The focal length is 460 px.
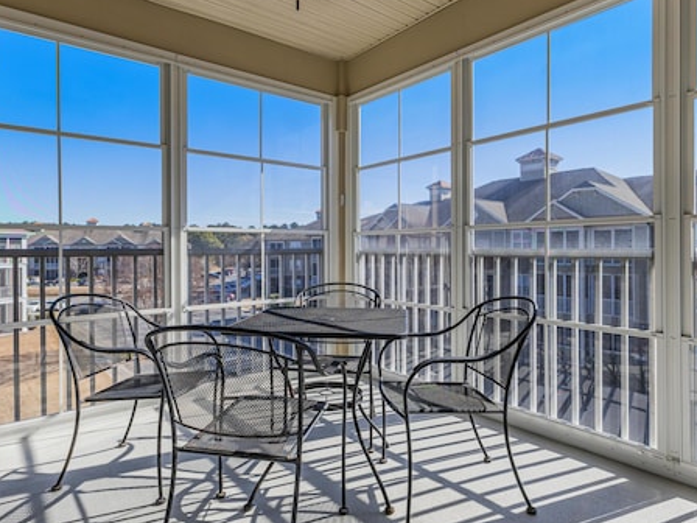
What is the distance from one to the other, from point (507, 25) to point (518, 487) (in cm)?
278

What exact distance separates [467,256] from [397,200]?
0.92m

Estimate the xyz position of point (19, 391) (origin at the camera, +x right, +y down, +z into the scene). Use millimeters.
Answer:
(-2097, 828, 2963)

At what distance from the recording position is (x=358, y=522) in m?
1.98

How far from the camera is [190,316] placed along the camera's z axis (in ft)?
11.9

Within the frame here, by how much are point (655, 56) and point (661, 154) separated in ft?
1.69

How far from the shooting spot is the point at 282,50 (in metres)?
4.02

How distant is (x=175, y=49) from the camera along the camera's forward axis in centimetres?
345

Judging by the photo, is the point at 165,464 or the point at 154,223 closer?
the point at 165,464

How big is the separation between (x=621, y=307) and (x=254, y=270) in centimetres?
274

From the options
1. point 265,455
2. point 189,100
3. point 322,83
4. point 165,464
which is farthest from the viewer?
point 322,83

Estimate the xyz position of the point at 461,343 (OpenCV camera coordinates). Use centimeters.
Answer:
(83, 60, 332)

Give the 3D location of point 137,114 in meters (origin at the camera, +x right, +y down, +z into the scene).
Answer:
(-1.54, -1.07, 3.36)

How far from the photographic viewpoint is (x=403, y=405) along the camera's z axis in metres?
2.01

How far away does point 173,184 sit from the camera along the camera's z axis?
11.4 feet

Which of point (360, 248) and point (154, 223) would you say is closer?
point (154, 223)

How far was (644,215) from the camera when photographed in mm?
2378

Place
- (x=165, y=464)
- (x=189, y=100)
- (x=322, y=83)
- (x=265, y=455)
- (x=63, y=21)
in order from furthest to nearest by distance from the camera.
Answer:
(x=322, y=83)
(x=189, y=100)
(x=63, y=21)
(x=165, y=464)
(x=265, y=455)

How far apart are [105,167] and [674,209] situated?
3505mm

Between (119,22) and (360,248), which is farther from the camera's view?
(360,248)

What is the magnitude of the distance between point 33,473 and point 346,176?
3.19 meters

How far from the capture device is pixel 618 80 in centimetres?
252

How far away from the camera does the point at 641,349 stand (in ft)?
8.08
